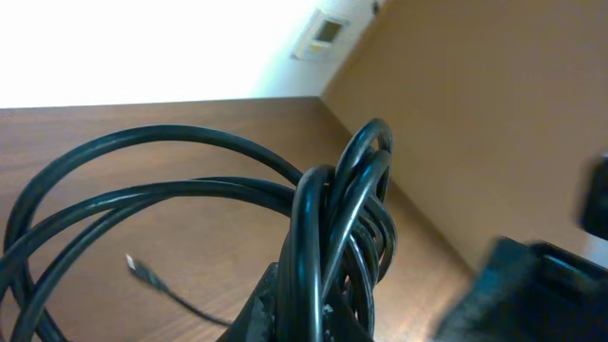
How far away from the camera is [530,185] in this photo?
2.331 feet

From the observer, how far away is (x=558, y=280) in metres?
0.166

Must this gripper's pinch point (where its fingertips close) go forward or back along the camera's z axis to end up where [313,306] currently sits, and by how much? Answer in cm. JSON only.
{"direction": "back", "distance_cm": 3.1}

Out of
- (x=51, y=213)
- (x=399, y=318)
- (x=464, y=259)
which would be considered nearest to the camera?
(x=51, y=213)

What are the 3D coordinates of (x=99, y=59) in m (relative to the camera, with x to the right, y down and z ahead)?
(-0.314, -0.172, 0.467)

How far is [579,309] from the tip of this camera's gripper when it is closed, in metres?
0.159

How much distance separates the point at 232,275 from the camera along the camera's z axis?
1.490ft

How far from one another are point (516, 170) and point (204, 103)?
73.7 centimetres

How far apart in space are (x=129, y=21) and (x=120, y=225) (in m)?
0.299

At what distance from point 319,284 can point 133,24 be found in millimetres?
532

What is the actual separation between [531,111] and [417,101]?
0.845 feet

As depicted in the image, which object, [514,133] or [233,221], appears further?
[514,133]

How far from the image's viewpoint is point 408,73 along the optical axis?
834 millimetres

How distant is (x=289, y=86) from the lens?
86.1 cm

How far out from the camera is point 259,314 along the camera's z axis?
63 millimetres

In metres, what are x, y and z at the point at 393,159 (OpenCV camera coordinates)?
(0.260, -0.037, 0.900)

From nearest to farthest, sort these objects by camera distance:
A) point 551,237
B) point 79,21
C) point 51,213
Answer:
point 51,213 < point 79,21 < point 551,237

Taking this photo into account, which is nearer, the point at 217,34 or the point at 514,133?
the point at 217,34

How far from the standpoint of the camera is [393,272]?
64.5 centimetres

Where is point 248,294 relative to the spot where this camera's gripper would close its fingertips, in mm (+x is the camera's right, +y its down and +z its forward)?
(-80, 145, 351)

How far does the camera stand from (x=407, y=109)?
0.852 metres

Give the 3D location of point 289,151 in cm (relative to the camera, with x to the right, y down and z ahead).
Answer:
(-3.6, -4.7, 73.0)

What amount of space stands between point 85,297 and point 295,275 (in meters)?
0.391

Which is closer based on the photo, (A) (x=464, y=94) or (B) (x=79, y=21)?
(B) (x=79, y=21)

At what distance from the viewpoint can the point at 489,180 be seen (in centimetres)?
76.0

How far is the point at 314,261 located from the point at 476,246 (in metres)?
0.879

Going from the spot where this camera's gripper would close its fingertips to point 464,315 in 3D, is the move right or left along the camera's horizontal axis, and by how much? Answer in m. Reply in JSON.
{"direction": "right", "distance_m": 0.079}
